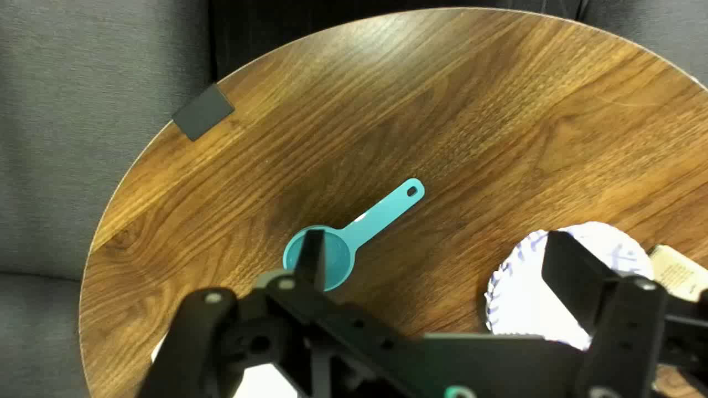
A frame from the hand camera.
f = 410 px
Question: Give me the range from the camera to pixel (x=197, y=174). Report lengths in centimeters.
Answer: 37cm.

Question: Please tell me the depth of pixel (x=387, y=183) as seen from the camera. Report lengths in centimeters.
Answer: 37cm.

Question: Depth to pixel (x=210, y=310), please. Report lengths in centimeters.
Answer: 10cm.

Question: Which of pixel (x=81, y=174) and pixel (x=493, y=235) is at the front, depth-wise?
Answer: Pixel (x=493, y=235).

Question: Which object has the greater depth, pixel (x=513, y=183) or pixel (x=34, y=187)?
Answer: Pixel (x=34, y=187).

Question: Say how far pixel (x=493, y=235) is from pixel (x=81, y=174). Report lengths in centimeters.
Answer: 105cm.

Question: Kindly provide the distance between pixel (x=387, y=183) and pixel (x=34, y=187). Report lengths in centimeters.
Answer: 108cm.

